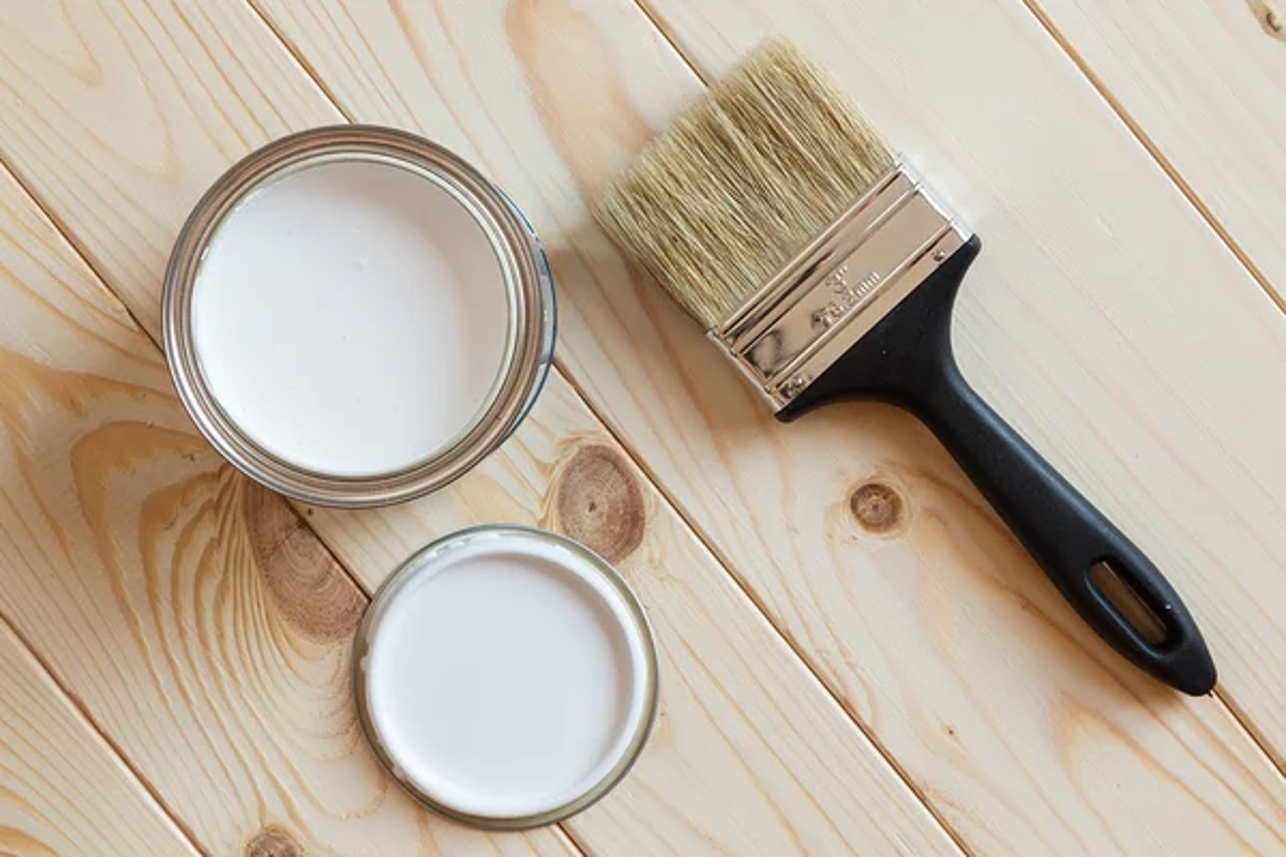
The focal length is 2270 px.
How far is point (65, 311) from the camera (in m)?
0.653
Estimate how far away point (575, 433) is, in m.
0.658
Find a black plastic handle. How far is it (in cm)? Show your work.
Location: (1019, 483)
Edges: (877, 324), (1207, 688)
Size in the image = sqrt((1207 - 877)^2 + (688 - 324)^2) = 491 px
True size ≈ 13.8 cm
Distance = focal length * true size / size in the image = 2270 * 13.8 / 491 = 63.8 cm
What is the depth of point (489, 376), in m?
0.620
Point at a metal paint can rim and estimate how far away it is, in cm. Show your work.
Location: (517, 292)
Edges: (166, 283), (551, 339)
Size in the image = sqrt((551 - 166)^2 + (339 - 283)^2) = 389 px
True size ≈ 10.6 cm
Distance = focal length * true size / size in the image = 2270 * 10.6 / 389 = 61.9 cm
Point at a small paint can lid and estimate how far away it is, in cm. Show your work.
Location: (506, 675)
Edges: (393, 575), (620, 778)
Size in the image = sqrt((620 - 393)^2 + (778 - 575)^2) = 305 px
True size ≈ 8.9 cm
Distance = focal length * true size / size in the image = 2270 * 8.9 / 305 = 66.2 cm
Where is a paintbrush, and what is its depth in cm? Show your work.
Location: (862, 316)
Edges: (682, 116), (1209, 688)
Size in the image = sqrt((1209 - 682)^2 + (688 - 116)^2) = 778 px
True size ≈ 21.6 cm
Distance = focal length * true size / size in the image = 2270 * 21.6 / 778 = 63.0 cm
